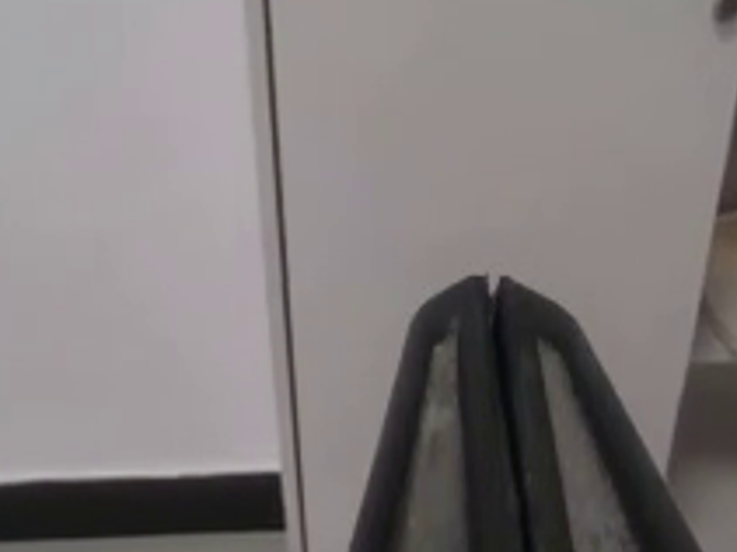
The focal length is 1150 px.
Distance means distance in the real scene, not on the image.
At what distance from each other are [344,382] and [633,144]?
252 mm

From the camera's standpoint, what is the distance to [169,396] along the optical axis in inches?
47.30

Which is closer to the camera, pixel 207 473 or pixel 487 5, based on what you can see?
pixel 487 5

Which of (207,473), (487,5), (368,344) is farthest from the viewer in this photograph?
(207,473)

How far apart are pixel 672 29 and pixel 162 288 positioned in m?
0.610

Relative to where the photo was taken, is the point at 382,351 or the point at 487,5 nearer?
the point at 487,5

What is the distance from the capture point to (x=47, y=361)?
1170 millimetres

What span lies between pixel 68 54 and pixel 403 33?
0.439 meters

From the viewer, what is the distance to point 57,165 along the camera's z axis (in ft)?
3.467

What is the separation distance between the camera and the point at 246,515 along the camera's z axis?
1275 millimetres

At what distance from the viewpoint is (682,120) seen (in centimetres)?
71.1

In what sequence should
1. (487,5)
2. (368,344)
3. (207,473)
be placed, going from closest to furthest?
(487,5), (368,344), (207,473)

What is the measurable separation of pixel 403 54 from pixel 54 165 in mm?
493

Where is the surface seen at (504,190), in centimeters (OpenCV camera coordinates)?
(8.6, -5.3, 72.6)

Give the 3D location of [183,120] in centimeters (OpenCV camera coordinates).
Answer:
(-16.4, -13.7, 103.8)

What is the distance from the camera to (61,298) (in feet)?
3.714

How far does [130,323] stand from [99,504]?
0.780 ft

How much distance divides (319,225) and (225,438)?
0.564m

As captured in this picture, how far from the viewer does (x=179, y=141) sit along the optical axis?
3.440ft

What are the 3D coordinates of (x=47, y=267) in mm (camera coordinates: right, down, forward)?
(-308, -7, 1112)

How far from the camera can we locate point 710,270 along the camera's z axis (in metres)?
0.958

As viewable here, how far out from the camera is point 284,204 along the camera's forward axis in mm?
705
